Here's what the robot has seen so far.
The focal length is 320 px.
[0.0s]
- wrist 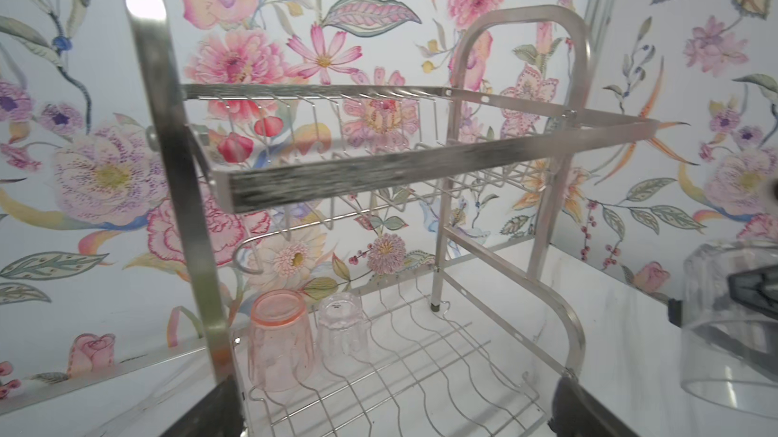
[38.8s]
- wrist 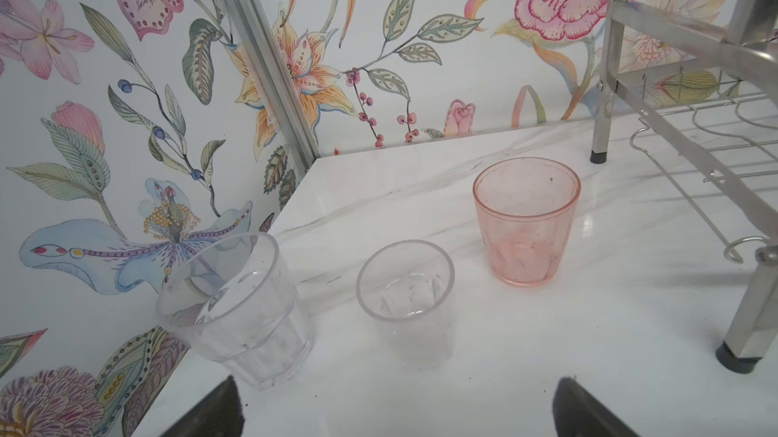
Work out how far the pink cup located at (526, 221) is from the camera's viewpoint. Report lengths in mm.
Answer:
213 millimetres.
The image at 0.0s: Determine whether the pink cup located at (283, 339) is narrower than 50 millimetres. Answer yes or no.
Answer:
No.
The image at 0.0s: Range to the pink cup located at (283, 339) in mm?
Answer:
331 millimetres.
